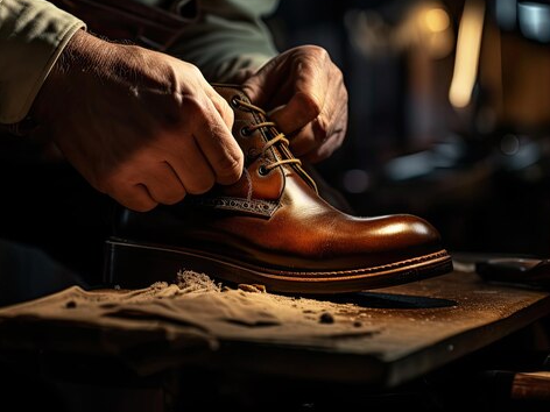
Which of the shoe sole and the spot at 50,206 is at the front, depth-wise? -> I'd say the shoe sole.
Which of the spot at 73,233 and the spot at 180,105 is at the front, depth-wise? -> I'd say the spot at 180,105.
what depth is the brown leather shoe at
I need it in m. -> About 1.196 metres from the camera.
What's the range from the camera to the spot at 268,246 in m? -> It's 1.190 metres away.
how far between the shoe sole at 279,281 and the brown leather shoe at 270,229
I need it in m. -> Just about 0.046 metres.
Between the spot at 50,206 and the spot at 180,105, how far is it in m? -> Around 0.374 metres, point to point.
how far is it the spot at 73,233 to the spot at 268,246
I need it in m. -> 0.340 metres
